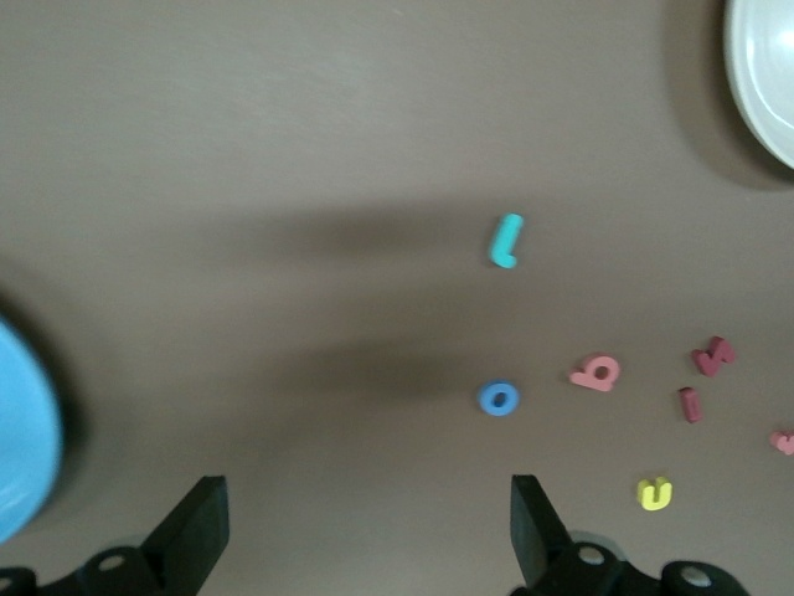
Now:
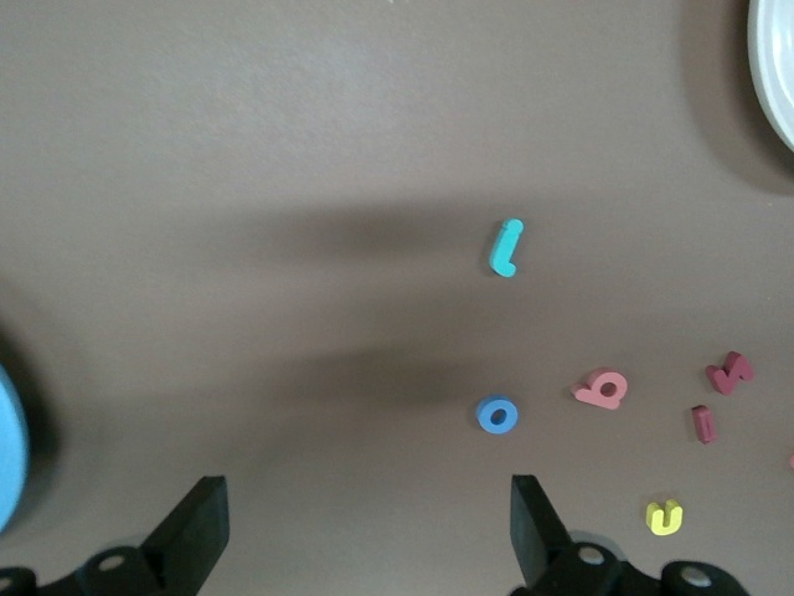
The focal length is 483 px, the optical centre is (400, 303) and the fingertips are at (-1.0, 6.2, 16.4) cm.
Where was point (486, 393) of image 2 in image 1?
[487, 378]
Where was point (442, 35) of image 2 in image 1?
[445, 43]
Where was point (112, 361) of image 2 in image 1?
[135, 352]
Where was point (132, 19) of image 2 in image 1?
[156, 29]
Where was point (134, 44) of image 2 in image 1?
[158, 52]
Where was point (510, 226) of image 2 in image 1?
[509, 221]
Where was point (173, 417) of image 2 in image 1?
[190, 406]
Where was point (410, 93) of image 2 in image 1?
[416, 98]
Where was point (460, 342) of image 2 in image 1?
[463, 330]
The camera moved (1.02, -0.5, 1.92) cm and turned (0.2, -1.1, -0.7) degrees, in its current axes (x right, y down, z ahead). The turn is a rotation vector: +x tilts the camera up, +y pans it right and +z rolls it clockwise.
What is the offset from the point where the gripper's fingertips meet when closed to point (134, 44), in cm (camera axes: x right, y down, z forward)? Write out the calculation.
Match in image 1: (158, 52)
Lens distortion: small
With the camera's turn undone = (158, 52) rotated by (-0.2, 1.1, 0.7) degrees = (173, 54)
Disparity in x = 173 - 134 = 39 px
Pixels from centre = 173 - 400 = -227 px
Depth = (focal length * move right - pixels from centre * move ahead) / disparity = (483 * 1.02 - (-227) * 1.92) / 39 = (492.66 - (-435.84)) / 39 = 928.5 / 39 = 23.8 cm
Right of the camera ~ -13.3 cm
Down from the camera ~ -13.0 cm
Offset = (right, down, depth) - fingertips = (-13.3, -13.0, 23.8) - (-1.0, 6.2, 16.4) = (-12.3, -19.2, 7.4) cm
Would the fingertips close on that exact spot? no
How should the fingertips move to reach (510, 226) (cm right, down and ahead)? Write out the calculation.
Match in image 1: (509, 221)
Lens distortion: small
With the camera's turn undone = (509, 221) rotated by (-0.2, 1.1, 0.7) degrees = (520, 224)
Disparity in x = 520 - 510 = 10 px
Pixels from centre = 520 - 400 = 120 px
Depth = (focal length * move right - pixels from centre * move ahead) / disparity = (483 * 1.02 - 120 * 1.92) / 10 = (492.66 - 230.4) / 10 = 262.26 / 10 = 26.2 cm
Right of the camera = (x - centre x) * depth / focal length = (510 - 400) * 26.2 / 483 = 6.0 cm
Down from the camera = (y - centre y) * depth / focal length = (226 - 303) * 26.2 / 483 = -4.2 cm
Offset = (right, down, depth) - fingertips = (6.0, -4.2, 26.2) - (-1.0, 6.2, 16.4) = (7.0, -10.4, 9.8) cm
Would the fingertips close on that exact spot? no
